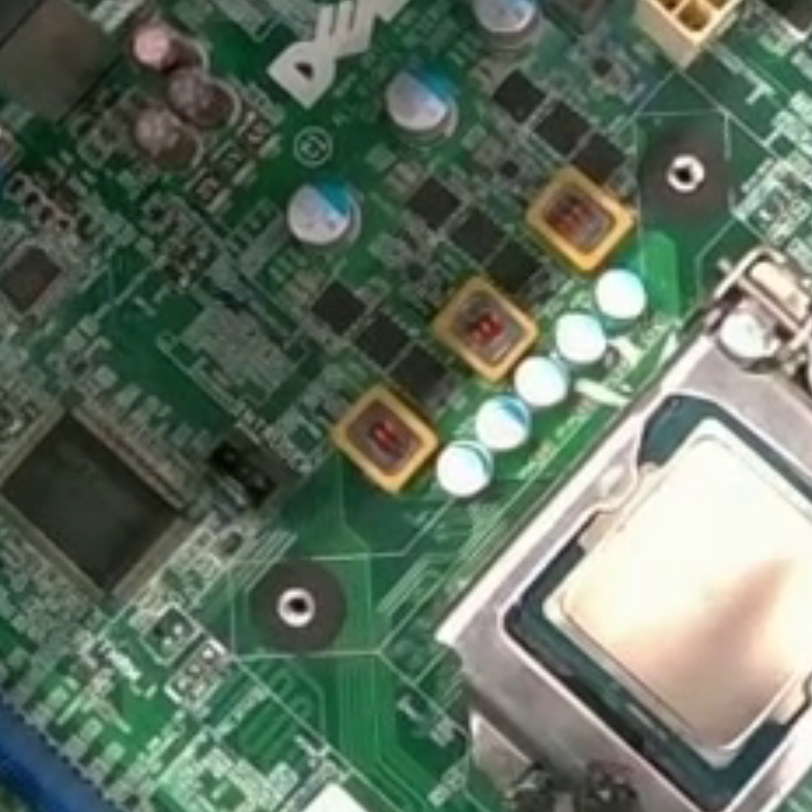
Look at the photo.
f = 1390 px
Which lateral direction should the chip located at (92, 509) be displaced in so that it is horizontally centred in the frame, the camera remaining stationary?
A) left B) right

B)

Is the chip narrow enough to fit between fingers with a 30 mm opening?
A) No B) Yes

B)

